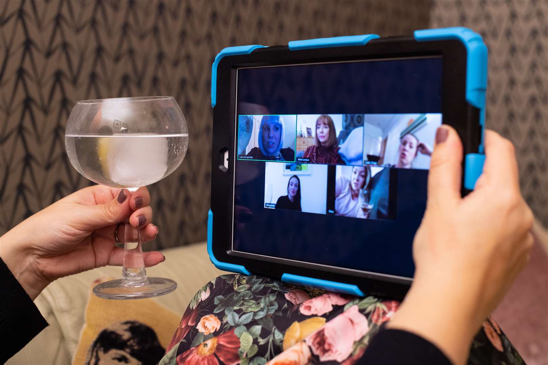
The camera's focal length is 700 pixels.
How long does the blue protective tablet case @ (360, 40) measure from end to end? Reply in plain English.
In real life, the blue protective tablet case @ (360, 40) is about 29 centimeters long.
